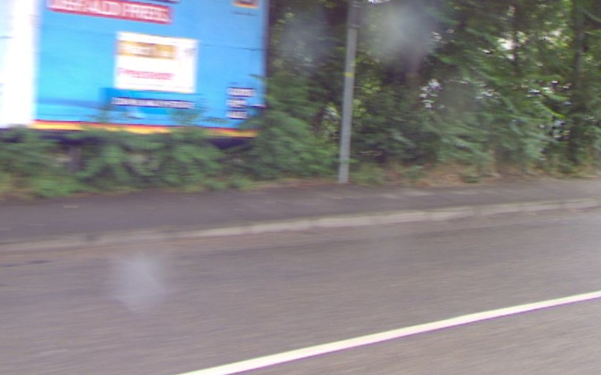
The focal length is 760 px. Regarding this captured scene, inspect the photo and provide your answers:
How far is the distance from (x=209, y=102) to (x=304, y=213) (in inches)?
91.0

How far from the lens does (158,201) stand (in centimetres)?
970

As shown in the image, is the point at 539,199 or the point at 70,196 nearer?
the point at 70,196

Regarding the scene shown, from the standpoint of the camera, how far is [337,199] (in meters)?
10.9

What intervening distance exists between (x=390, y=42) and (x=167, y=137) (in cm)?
641

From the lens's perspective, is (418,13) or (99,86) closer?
(99,86)

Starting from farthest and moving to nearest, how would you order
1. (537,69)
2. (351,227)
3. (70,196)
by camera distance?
(537,69) → (351,227) → (70,196)

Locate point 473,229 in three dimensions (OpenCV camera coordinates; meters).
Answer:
(2.12, 0.49, 10.40)

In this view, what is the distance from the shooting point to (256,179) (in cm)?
1128

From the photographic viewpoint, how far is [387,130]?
12611 millimetres

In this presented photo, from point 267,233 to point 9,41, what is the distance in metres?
3.83

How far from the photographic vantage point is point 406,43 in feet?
43.0

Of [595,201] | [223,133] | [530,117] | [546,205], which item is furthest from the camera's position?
[530,117]

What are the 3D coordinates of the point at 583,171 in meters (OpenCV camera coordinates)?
(5.42, -0.37, 16.39)

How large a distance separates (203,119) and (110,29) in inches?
71.8

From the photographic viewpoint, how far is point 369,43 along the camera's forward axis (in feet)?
49.3

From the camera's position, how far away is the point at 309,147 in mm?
11797

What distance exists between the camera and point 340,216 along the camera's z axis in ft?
32.2

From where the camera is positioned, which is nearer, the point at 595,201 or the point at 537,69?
the point at 595,201

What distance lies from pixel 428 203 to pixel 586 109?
649cm

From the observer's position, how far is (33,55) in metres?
9.05

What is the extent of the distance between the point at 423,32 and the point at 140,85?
5.17 m

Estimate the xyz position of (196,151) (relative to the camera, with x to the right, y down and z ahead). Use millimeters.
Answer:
(-1404, -470, 10339)
